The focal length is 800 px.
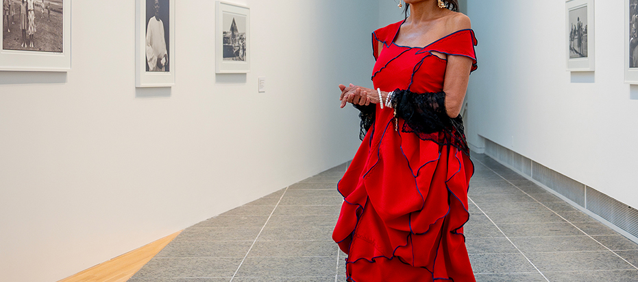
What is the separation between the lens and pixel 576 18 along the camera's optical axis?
751cm

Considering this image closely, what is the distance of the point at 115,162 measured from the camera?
21.6ft

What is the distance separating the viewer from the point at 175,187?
24.9 ft

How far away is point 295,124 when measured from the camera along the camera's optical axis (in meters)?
11.0

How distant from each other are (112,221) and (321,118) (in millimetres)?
5978

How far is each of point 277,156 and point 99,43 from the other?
429 centimetres

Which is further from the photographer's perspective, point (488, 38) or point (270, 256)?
point (488, 38)

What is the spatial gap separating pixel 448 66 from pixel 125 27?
4315mm

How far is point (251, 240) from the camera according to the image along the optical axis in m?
6.96

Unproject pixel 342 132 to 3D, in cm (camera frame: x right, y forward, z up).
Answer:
(40, 1327, 14)

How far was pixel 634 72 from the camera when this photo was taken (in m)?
5.81

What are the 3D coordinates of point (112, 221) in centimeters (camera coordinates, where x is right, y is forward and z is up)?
(-160, 651, -64)

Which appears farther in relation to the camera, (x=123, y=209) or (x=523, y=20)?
(x=523, y=20)

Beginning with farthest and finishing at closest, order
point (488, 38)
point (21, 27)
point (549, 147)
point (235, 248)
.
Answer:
1. point (488, 38)
2. point (549, 147)
3. point (235, 248)
4. point (21, 27)

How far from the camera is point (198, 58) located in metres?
8.13

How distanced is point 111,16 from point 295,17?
4.61m

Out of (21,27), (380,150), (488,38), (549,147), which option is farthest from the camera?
(488,38)

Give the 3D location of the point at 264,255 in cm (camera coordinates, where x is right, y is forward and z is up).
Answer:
(-41, 631, -89)

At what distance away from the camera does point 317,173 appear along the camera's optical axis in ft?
39.4

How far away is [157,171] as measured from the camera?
286 inches

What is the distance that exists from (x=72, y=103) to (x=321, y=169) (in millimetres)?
6542

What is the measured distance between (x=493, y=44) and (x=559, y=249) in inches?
306

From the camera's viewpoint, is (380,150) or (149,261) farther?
(149,261)
